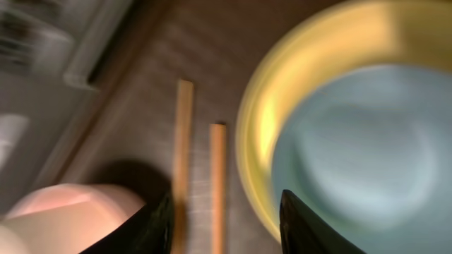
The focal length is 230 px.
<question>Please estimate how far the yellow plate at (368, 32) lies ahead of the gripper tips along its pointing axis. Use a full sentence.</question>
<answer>Along where the gripper points, the separation between its tips and the yellow plate at (368, 32) is 9.9 centimetres.</answer>
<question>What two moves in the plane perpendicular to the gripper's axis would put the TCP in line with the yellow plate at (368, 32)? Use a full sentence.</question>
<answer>In the gripper's own frame, pointing the fingers straight at the yellow plate at (368, 32) calls for a shift of 10.0 centimetres right and 6.5 centimetres up.</answer>
